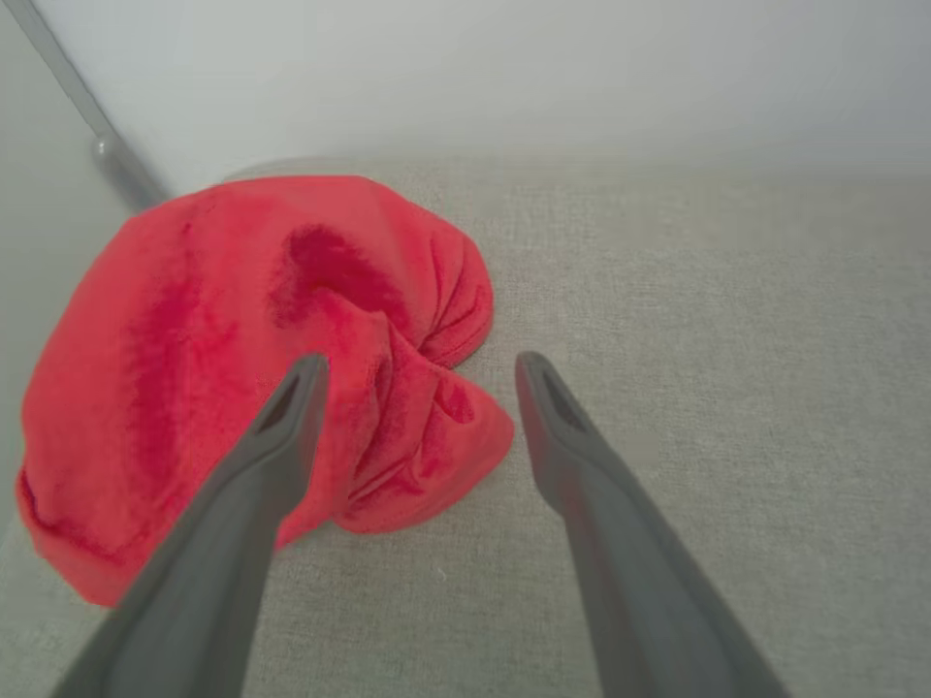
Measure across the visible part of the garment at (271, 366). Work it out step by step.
True size ~ 18.5 cm
Opposite edges: (24, 432), (492, 308)
Size in the image = sqrt((492 - 24)**2 + (432 - 308)**2) = 484 px
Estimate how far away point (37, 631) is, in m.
0.19
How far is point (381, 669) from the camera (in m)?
0.17
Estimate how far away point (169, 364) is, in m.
0.15
